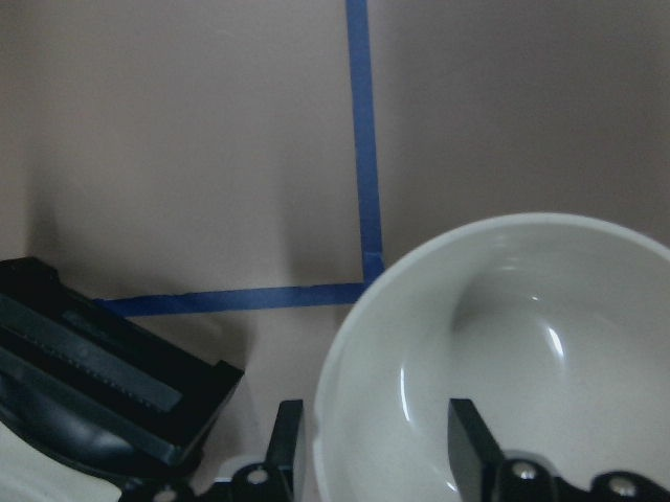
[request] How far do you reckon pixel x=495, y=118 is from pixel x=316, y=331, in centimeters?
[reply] 13.0 cm
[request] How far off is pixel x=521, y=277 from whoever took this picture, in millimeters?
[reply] 202 mm
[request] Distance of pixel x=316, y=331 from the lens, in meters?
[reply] 0.234 m
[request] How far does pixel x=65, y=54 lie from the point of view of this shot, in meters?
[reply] 0.230 m
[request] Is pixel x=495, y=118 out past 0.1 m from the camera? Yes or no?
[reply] Yes
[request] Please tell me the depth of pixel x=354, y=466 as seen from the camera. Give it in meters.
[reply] 0.193 m
